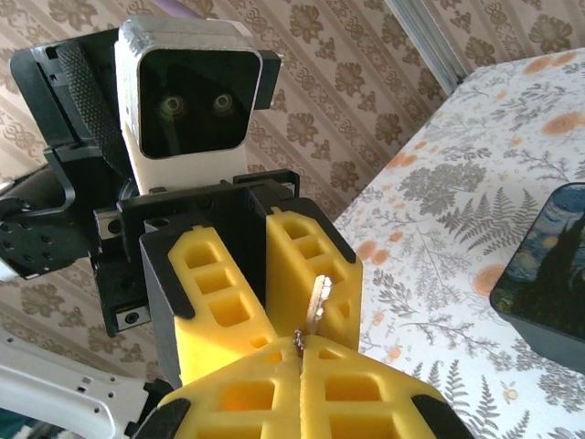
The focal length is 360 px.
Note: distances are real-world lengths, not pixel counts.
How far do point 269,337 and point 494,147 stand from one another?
0.520m

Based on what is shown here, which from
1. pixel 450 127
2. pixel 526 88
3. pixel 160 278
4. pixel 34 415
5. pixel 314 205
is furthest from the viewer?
pixel 450 127

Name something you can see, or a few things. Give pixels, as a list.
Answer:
- key (317, 306)

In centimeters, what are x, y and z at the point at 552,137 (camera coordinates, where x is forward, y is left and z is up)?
(44.2, -32.2, 10.2)

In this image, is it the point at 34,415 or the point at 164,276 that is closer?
the point at 164,276

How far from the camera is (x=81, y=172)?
0.687ft

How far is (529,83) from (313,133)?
37.4 cm

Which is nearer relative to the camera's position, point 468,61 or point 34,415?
point 34,415

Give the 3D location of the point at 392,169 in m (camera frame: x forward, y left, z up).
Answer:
(0.672, -0.183, 0.093)

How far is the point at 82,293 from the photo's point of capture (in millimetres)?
659

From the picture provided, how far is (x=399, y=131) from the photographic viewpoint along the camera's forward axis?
2.571 feet

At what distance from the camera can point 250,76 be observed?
13.0 centimetres

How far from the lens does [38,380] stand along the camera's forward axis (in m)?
0.350

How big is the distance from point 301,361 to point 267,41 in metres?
0.688

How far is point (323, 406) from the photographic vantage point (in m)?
0.060

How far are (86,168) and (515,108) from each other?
0.576 metres

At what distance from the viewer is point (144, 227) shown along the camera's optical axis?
0.135m

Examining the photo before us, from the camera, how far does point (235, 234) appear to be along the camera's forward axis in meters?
0.160
